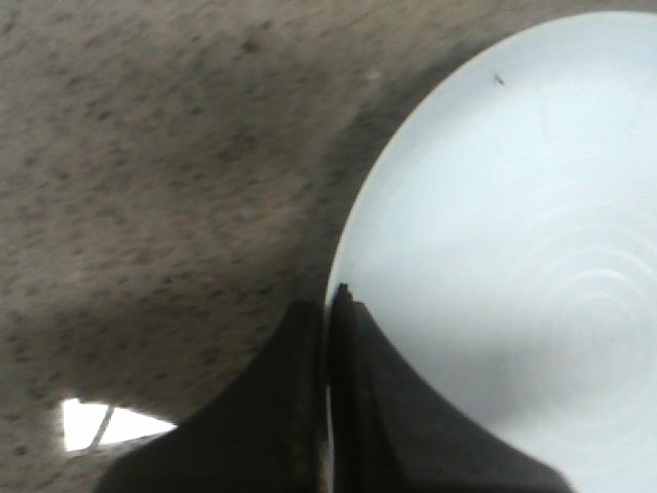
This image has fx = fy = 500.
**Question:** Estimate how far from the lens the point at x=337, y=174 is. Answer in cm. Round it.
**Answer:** approximately 15 centimetres

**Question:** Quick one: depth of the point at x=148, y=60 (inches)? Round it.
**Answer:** approximately 6 inches

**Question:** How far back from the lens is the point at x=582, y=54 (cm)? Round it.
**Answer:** approximately 15 centimetres

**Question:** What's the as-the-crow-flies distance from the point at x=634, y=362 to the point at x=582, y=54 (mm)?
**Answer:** approximately 97 millimetres

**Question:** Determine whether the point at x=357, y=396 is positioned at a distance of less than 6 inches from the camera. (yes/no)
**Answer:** yes

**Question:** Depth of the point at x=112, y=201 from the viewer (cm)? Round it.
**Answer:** approximately 14 centimetres

